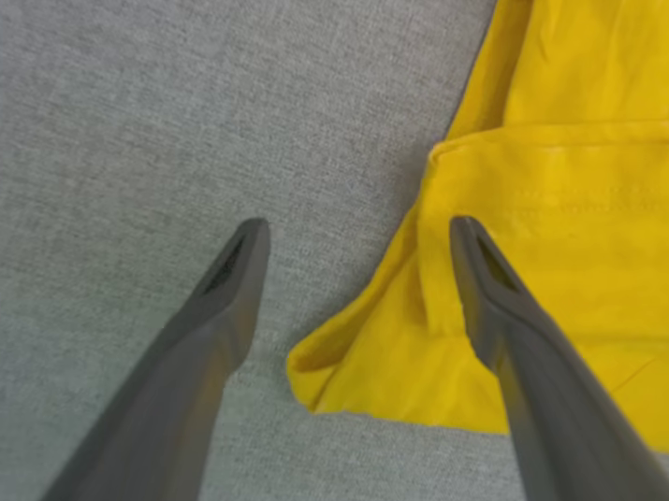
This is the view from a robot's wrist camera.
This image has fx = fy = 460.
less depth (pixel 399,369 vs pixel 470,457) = Pixel 399,369.
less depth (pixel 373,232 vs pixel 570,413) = Pixel 570,413.
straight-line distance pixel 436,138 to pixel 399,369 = 68 millimetres.
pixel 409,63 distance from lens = 130 millimetres.
